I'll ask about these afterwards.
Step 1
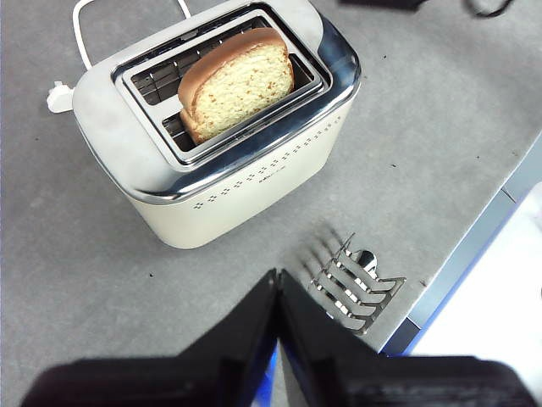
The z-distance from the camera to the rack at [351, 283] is 47.5 cm.
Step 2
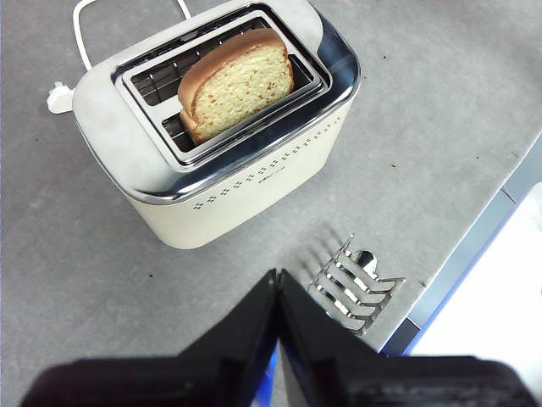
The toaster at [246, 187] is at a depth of 37.1 cm.
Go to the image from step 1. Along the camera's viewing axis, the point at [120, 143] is 31.3 cm out.
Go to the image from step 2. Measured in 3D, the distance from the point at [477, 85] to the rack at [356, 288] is 38.0 cm.
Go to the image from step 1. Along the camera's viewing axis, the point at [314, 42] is 36.8 cm out.
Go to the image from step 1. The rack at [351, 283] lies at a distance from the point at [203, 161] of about 25.9 cm.
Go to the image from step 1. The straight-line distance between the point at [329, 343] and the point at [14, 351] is 46.6 cm.
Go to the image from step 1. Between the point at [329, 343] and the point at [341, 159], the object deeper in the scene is the point at [341, 159].
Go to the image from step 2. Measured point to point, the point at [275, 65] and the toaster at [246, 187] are 11.5 cm apart.
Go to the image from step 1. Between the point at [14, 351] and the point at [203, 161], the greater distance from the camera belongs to the point at [14, 351].
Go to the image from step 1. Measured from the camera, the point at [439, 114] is 57.4 cm away.
